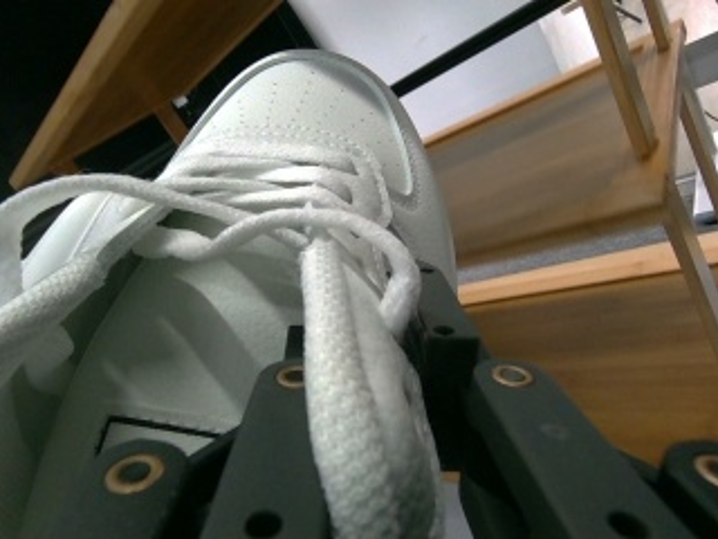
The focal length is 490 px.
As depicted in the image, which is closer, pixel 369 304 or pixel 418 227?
pixel 369 304

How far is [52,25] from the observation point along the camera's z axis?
1368mm

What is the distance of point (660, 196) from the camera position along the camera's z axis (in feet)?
0.593

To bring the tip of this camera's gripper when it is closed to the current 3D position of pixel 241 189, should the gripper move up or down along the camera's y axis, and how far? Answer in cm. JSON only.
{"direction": "up", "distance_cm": 3.1}

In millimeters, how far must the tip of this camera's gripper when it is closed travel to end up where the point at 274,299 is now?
30

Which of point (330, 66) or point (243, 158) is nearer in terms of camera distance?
point (243, 158)

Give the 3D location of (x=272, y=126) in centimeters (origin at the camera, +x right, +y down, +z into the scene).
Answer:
(-3.0, -4.9, 16.5)

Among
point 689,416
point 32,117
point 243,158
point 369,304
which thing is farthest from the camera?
point 32,117

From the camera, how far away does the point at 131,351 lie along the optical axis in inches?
5.20

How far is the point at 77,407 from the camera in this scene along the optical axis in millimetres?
120

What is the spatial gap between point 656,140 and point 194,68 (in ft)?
1.285

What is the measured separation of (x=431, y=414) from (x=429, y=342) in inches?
0.49

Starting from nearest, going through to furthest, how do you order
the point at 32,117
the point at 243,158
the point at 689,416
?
the point at 243,158
the point at 689,416
the point at 32,117

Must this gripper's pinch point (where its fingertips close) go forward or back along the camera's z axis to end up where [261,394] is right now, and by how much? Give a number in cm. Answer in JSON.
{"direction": "back", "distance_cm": 4.2}

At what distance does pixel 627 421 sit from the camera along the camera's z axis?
0.328 meters

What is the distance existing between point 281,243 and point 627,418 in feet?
0.995

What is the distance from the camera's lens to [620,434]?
323mm

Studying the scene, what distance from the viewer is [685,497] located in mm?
57

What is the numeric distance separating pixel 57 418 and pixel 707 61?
1.919 meters

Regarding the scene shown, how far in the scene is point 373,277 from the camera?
102 millimetres

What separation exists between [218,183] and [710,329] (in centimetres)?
23.9

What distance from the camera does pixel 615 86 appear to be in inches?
7.90

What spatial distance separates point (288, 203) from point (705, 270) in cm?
21.0

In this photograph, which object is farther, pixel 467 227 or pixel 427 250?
pixel 467 227

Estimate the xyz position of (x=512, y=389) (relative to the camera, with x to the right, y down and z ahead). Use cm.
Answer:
(2.2, 1.8, 7.3)

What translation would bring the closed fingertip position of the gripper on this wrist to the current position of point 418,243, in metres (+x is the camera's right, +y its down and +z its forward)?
(0.017, -0.017, 0.049)

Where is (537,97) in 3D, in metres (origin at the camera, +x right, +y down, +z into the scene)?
(0.132, -0.127, 0.368)
